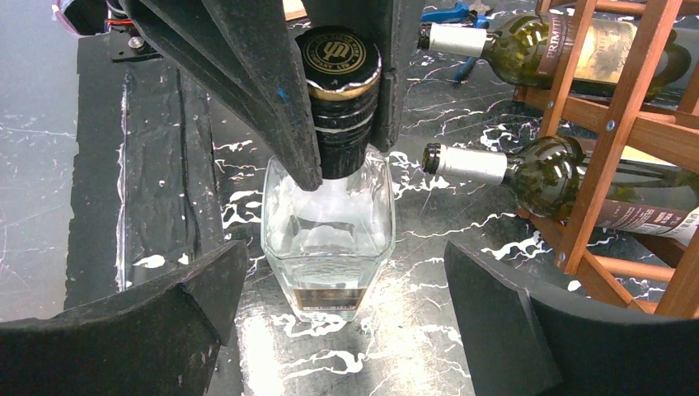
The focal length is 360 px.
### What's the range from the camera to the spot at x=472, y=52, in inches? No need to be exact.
15 inches.

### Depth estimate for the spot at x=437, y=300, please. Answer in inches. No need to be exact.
I'd say 14 inches.

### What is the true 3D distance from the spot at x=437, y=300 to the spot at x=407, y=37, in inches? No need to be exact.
About 11 inches, straight-line.

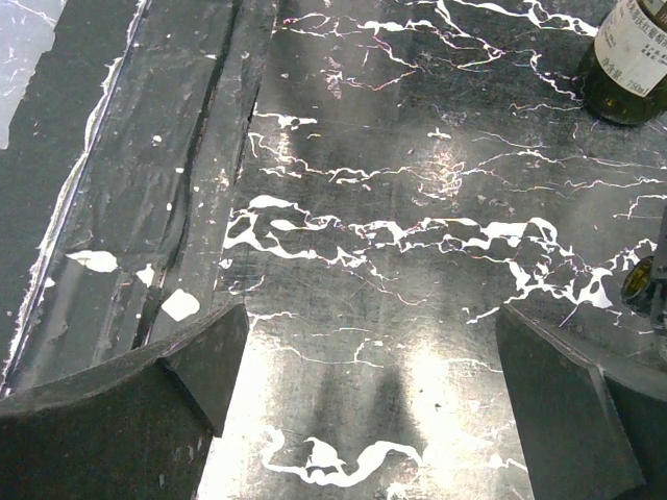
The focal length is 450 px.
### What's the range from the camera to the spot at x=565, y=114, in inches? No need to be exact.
13 inches.

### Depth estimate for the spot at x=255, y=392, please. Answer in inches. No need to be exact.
I'd say 10 inches.

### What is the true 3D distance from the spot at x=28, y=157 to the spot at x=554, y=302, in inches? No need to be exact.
About 14 inches, straight-line.

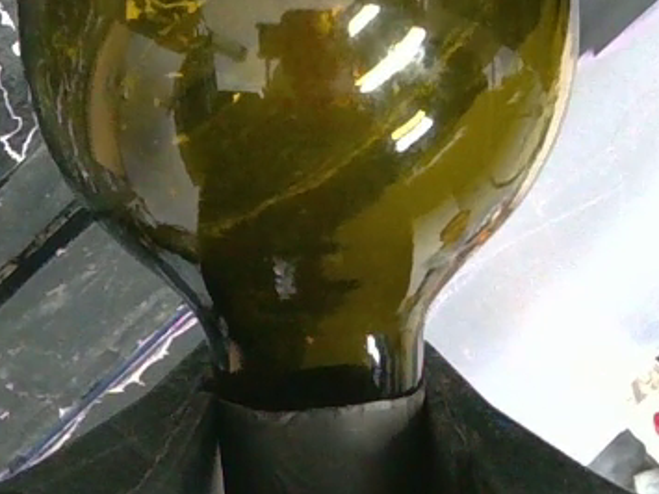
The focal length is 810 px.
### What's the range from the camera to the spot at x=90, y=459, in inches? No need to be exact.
3 inches.

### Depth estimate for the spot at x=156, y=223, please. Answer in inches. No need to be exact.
I'd say 4 inches.

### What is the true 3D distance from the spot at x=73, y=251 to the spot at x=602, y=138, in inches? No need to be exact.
About 11 inches, straight-line.

